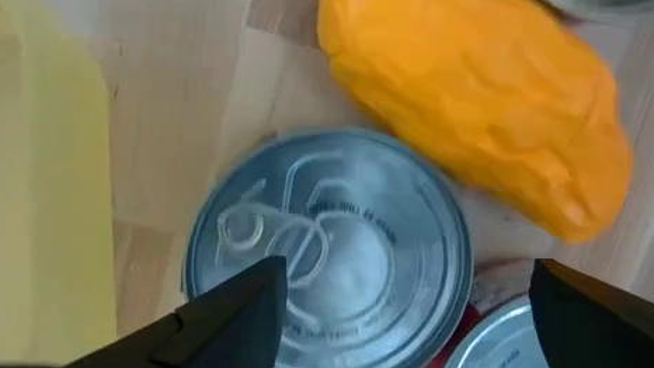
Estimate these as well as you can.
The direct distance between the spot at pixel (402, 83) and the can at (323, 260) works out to 5.7 cm.
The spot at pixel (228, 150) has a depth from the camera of 15.9 cm.
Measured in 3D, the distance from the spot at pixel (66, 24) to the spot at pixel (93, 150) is 3.9 cm.
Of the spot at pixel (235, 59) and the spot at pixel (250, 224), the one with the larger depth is the spot at pixel (235, 59).
